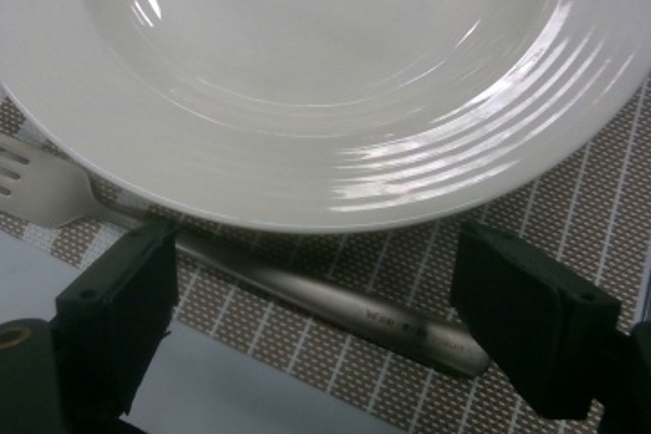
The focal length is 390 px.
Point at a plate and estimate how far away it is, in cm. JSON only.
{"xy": [304, 109], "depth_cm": 12.2}
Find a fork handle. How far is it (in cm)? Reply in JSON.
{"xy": [322, 301], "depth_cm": 11.6}
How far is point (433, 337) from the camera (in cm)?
11.3
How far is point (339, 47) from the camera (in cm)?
13.2
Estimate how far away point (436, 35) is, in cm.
12.4
